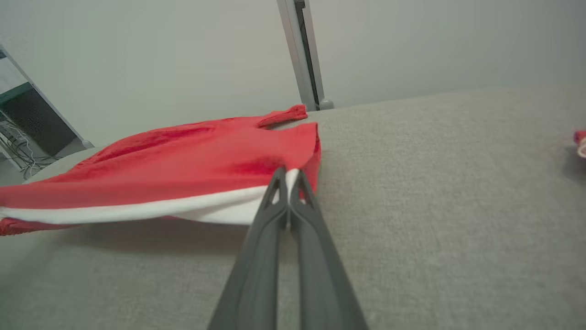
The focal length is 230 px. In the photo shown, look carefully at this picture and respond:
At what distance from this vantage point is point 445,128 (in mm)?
224

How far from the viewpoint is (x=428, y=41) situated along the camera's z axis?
48.2 centimetres

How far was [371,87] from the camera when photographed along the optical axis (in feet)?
1.883

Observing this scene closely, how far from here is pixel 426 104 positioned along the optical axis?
0.893 ft

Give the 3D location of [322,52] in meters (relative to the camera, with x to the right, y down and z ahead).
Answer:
(0.080, -0.267, 0.546)

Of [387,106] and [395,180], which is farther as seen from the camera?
[387,106]

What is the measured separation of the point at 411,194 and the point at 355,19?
18.44 inches

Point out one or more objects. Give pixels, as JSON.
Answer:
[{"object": "garment", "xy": [192, 161]}]

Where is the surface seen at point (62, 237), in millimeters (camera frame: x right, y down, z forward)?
(-249, 84, 236)

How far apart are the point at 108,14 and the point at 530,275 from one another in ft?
2.858

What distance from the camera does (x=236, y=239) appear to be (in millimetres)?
173

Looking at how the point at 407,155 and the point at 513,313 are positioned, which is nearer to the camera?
the point at 513,313

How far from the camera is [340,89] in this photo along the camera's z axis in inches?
23.41

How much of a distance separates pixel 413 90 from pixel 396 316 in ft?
1.873

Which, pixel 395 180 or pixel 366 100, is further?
pixel 366 100

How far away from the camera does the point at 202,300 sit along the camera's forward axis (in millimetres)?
144

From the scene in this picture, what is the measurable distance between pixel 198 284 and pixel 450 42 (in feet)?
2.056

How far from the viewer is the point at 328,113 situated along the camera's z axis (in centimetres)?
31.6
